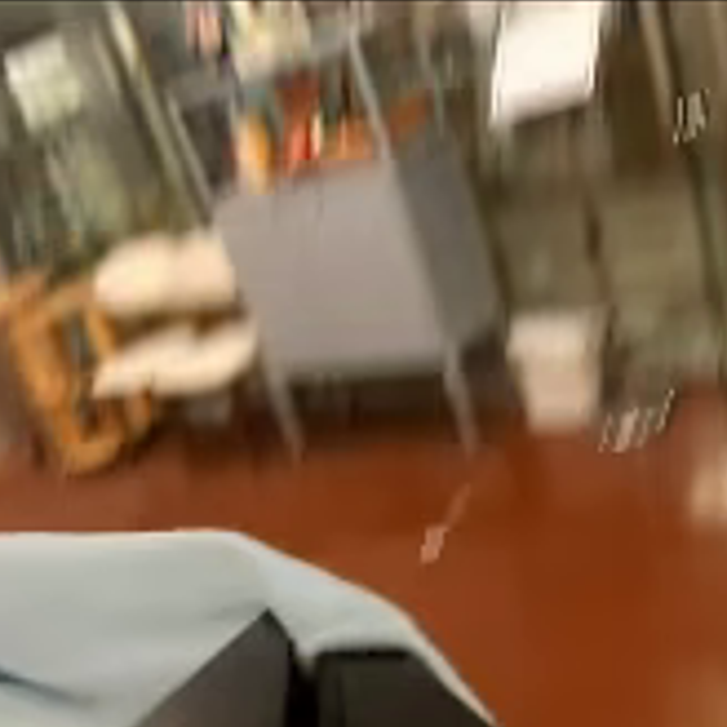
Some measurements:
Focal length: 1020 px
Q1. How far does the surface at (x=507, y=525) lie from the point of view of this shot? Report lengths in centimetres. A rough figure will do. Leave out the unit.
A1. 234

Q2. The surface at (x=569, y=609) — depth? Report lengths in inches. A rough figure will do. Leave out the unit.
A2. 79

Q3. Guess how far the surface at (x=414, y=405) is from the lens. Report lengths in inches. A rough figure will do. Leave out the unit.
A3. 118

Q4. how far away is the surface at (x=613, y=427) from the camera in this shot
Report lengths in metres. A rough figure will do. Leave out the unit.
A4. 2.60

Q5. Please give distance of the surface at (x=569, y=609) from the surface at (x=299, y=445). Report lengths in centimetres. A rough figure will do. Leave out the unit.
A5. 120

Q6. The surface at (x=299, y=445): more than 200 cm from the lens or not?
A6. yes

